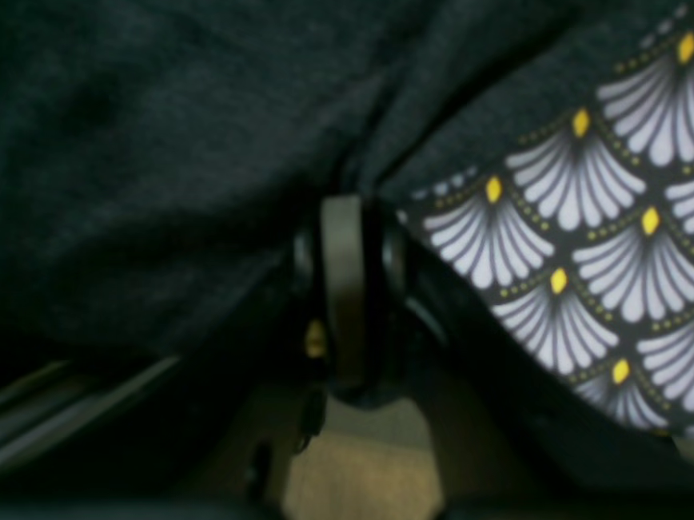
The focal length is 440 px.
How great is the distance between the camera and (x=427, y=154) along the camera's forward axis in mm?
101

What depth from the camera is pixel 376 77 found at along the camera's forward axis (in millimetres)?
102

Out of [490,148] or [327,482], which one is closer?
[490,148]

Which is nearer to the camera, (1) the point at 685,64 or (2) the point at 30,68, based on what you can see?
(1) the point at 685,64

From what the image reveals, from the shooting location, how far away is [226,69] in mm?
109

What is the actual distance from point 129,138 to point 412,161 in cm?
7.3

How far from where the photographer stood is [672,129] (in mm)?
99

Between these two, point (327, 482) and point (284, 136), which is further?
point (327, 482)

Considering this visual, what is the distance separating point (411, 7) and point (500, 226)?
2.16 inches

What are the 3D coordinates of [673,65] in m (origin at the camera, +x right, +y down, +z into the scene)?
(0.075, -0.045, 0.097)

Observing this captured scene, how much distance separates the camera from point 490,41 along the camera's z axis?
0.096 meters

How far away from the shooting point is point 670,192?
0.101 metres

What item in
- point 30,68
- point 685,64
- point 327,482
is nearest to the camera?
point 685,64

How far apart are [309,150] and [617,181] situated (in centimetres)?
7.4

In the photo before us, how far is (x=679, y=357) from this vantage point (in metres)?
0.105

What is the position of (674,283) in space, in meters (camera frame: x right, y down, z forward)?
(0.080, 0.006, 0.103)

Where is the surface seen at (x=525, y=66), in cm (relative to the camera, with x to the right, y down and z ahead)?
(4.0, -4.3, 9.6)

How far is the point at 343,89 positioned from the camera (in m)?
0.104

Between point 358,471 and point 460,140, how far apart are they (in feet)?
3.149

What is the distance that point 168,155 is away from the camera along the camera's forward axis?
4.44 inches

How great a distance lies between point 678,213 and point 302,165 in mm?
91

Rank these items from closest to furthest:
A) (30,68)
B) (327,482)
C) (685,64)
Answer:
(685,64), (30,68), (327,482)
